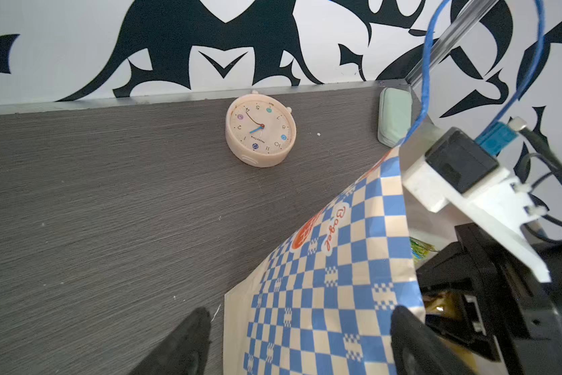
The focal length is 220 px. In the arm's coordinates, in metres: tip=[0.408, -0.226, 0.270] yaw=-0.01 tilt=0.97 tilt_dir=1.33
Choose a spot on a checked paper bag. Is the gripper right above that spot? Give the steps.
Checked paper bag: pixel (316, 314)
Going straight down, the gripper lands at: (242, 318)
Offset right in the picture ≈ 0.037 m
Offset up in the picture ≈ 0.003 m
Picture right, in the arm's axes = (cos(yaw), sin(yaw)) = (cos(-0.01), sin(-0.01)) = (1.000, -0.010)
Picture up, in the arm's axes = (-sin(yaw), cos(yaw)) = (0.010, 1.000)
Move = offset right × picture right + offset up × picture up = 0.037 × (1.000, -0.010) + 0.003 × (0.010, 1.000) = (0.037, 0.003) m
Goal = tip + move = (0.408, -0.226) + (0.037, 0.003) = (0.445, -0.223) m
Distance to move = √(0.037² + 0.003²) = 0.037 m
Lined up (within 0.02 m)? 0.037 ≥ 0.02, so no
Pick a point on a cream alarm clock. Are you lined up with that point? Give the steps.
Cream alarm clock: pixel (260, 128)
Going straight down, the gripper lands at: (242, 318)
Offset right in the picture ≈ 0.005 m
Offset up in the picture ≈ 0.277 m
Picture right, in the arm's axes = (cos(yaw), sin(yaw)) = (cos(-0.01), sin(-0.01)) = (1.000, -0.010)
Picture up, in the arm's axes = (-sin(yaw), cos(yaw)) = (0.010, 1.000)
Move = offset right × picture right + offset up × picture up = 0.005 × (1.000, -0.010) + 0.277 × (0.010, 1.000) = (0.008, 0.277) m
Goal = tip + move = (0.408, -0.226) + (0.008, 0.277) = (0.416, 0.051) m
Distance to move = √(0.008² + 0.277²) = 0.277 m
Lined up (within 0.02 m)? 0.277 ≥ 0.02, so no
